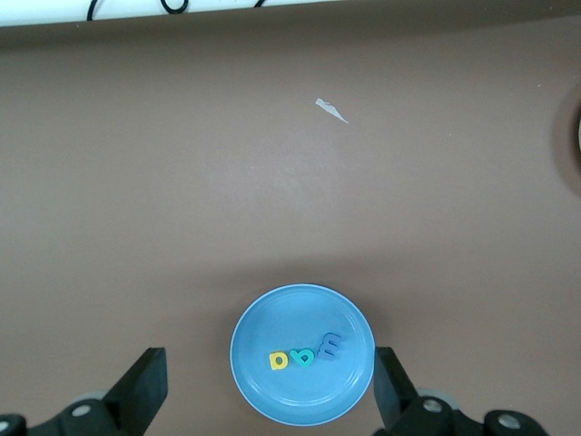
Prompt: Am I, at my fingertips, closer than 6in to the blue plate seen at [300, 314]? Yes or no?
Response: No.

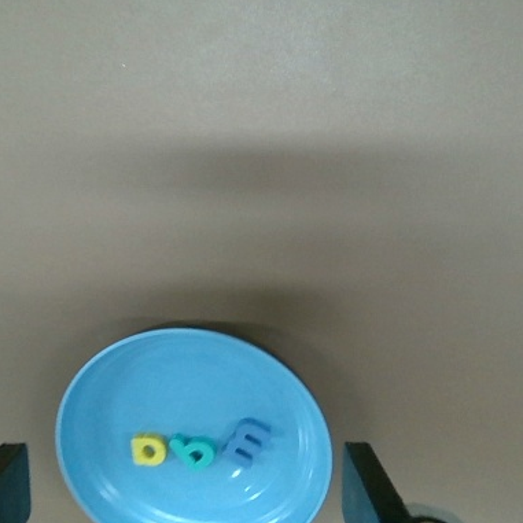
Prompt: Am I, at my fingertips, closer than 5in to the blue plate seen at [92, 494]? Yes or no?
Response: No.

